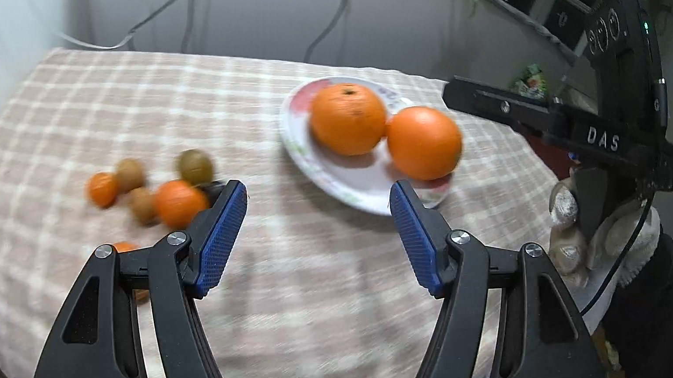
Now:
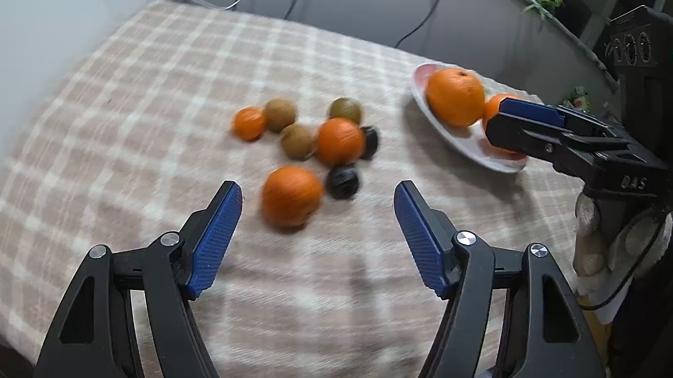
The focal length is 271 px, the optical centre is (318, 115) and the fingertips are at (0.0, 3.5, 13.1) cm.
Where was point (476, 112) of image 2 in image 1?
[370, 138]
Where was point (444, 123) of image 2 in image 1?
[334, 155]
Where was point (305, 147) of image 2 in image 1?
[148, 212]
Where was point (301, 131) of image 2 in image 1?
[142, 195]
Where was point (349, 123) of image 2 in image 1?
[181, 186]
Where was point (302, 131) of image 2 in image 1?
[143, 195]
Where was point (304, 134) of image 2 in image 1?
[144, 199]
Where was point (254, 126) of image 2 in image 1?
[105, 192]
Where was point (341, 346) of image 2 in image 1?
out of view
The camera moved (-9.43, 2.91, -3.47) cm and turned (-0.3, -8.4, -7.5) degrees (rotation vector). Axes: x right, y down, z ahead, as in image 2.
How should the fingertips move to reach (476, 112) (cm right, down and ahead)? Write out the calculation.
Match in image 1: (370, 138)
Lens distortion: too large to triangulate
Depth ~ 25.3 cm
Right of the camera ~ 16.7 cm
Down from the camera ~ -0.3 cm
Offset = (right, down, depth) - fingertips = (16.7, -0.3, 25.3) - (0.0, 3.5, 13.1) = (16.7, -3.8, 12.2) cm
Is that point where the fingertips would close? no
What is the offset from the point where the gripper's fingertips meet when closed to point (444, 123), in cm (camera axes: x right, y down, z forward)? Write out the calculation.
Match in image 1: (334, 155)
Lens distortion: too large to triangulate
Depth ~ 28.3 cm
Right of the camera ~ 14.3 cm
Down from the camera ~ 1.0 cm
Offset = (right, down, depth) - fingertips = (14.3, 1.0, 28.3) - (0.0, 3.5, 13.1) = (14.3, -2.5, 15.2) cm
Is that point where the fingertips would close? no
